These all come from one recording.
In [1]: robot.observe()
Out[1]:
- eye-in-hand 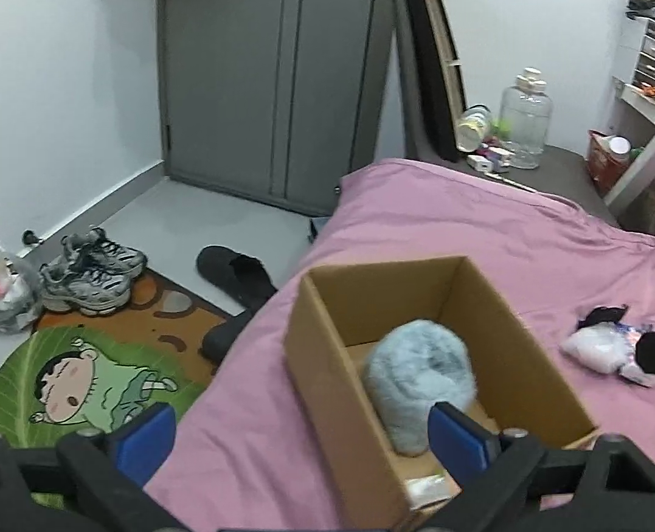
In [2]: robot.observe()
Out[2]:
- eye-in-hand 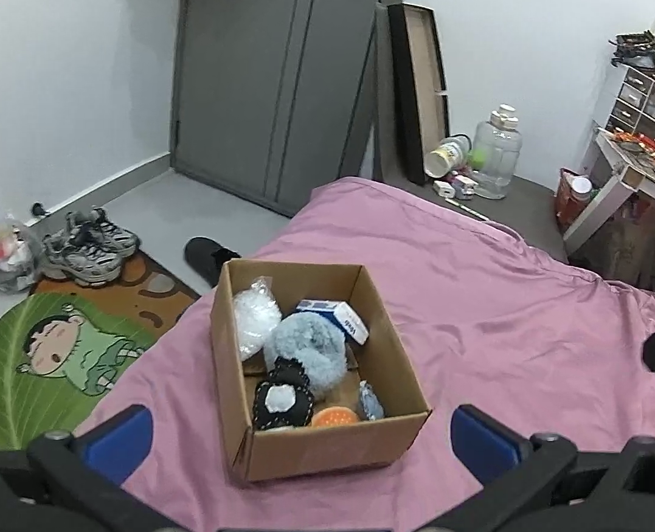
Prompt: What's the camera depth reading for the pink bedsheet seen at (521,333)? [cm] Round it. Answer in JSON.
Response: {"answer_cm": 61}

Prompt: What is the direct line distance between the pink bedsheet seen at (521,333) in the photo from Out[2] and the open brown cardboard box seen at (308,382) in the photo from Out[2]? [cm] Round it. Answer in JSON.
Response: {"answer_cm": 36}

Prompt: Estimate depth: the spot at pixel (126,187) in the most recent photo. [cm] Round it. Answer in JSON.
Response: {"answer_cm": 159}

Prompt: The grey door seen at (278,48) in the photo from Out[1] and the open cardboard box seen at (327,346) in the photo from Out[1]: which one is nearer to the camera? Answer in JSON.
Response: {"answer": "open cardboard box"}

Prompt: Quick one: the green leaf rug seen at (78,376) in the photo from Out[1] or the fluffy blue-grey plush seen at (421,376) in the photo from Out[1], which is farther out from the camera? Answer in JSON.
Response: {"answer": "green leaf rug"}

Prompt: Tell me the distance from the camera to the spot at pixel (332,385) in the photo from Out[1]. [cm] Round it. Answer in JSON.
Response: {"answer_cm": 30}

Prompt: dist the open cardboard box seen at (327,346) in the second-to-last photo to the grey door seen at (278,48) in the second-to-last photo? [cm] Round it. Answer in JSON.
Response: {"answer_cm": 123}

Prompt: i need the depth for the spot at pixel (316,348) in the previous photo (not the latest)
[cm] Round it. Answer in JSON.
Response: {"answer_cm": 33}

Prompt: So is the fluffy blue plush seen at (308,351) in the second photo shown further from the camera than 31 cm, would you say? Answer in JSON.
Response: {"answer": true}

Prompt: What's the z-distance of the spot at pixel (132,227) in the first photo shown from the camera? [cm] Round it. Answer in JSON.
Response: {"answer_cm": 140}

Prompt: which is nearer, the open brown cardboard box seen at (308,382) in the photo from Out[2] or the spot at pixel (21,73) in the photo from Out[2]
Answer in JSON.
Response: {"answer": "open brown cardboard box seen at (308,382) in the photo from Out[2]"}

